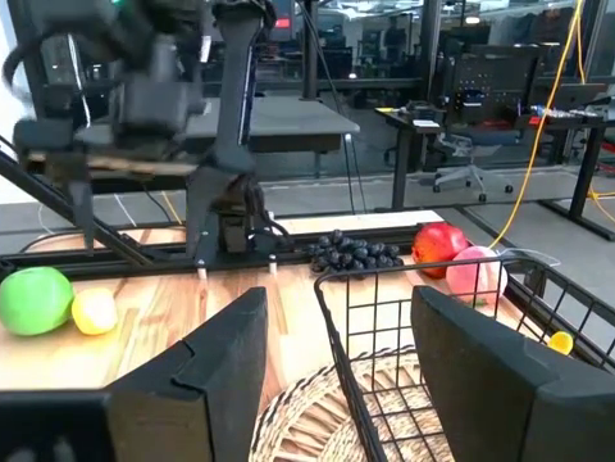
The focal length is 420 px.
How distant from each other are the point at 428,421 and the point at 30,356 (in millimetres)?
430

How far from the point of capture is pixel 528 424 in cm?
6.0

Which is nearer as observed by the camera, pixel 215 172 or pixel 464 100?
pixel 215 172

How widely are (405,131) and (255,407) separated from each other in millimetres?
2525

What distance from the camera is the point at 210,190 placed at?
0.39 m

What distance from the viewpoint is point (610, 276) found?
225.6cm

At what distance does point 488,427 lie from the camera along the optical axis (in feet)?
0.23

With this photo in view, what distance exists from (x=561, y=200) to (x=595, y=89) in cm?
104.0

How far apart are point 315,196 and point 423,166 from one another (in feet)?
3.29

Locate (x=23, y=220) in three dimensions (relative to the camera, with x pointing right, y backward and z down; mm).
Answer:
(-2090, -3016, -81)

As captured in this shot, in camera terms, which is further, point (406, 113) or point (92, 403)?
point (406, 113)

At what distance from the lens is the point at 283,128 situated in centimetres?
98.2

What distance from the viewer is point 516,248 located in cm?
255.6

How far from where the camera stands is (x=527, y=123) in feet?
7.19

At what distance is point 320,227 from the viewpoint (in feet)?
2.51

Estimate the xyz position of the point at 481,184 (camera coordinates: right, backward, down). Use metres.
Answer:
(1.457, -3.462, -0.393)

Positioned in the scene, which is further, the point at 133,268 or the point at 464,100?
the point at 464,100

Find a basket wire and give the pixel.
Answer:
(329,320)
